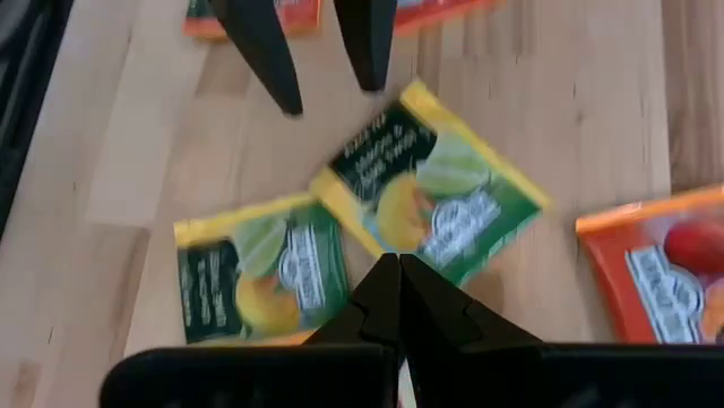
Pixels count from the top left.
Operator: i need the depth for the spot at pixel <283, 328>
(in centimeters) Leave out the unit.
Robot: 14.9
Operator: does the camera sit more than 20 centimeters from the spot at pixel <551, 315>
Robot: No
Operator: Work out how far the spot at pixel <13, 84> is from the camera's viewpoint. (in centimeters) Leave out the unit.
Robot: 21.4
Operator: Could you check if the spot at pixel <446, 331> is closer to the camera than 10 centimeters?
Robot: Yes
Operator: Pick the farther one: the spot at pixel <289, 105> or the spot at pixel <49, 379>.
Robot: spot at pixel <49, 379>
Operator: I need to know: is the spot at pixel <67, 264> over 10 centimeters from the camera?
Robot: Yes
Operator: Between the spot at pixel <67, 264> and the spot at pixel <49, 379>, how far is it (centimeters)? Leave out the unit.
Robot: 5.3
